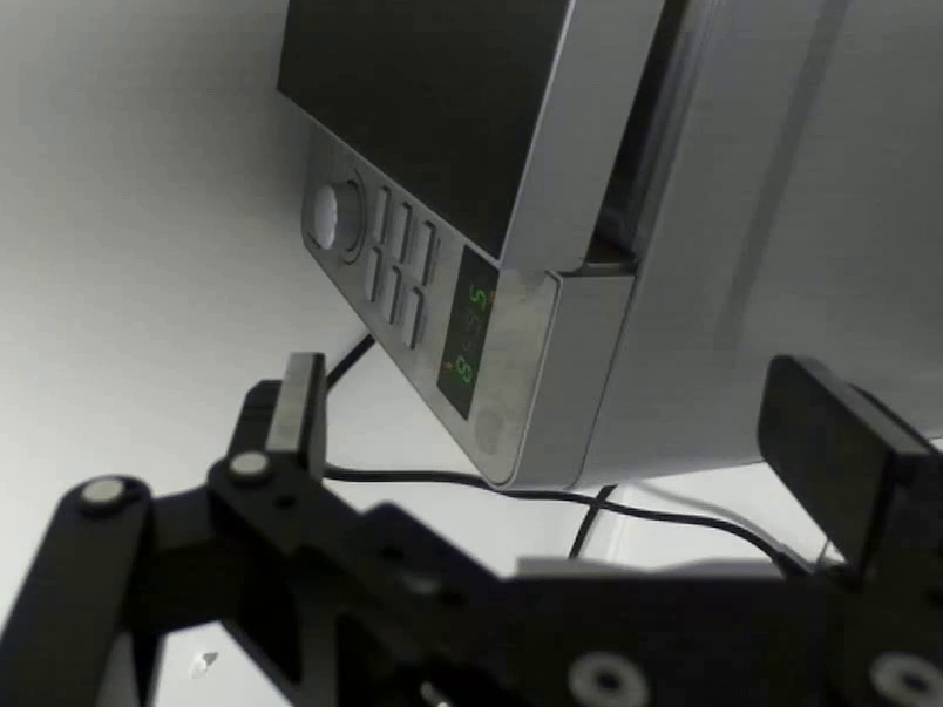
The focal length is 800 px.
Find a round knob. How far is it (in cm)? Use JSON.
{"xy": [339, 201], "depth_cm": 36.3}
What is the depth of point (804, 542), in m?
0.679
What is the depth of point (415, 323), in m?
0.307
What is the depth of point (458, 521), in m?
0.611
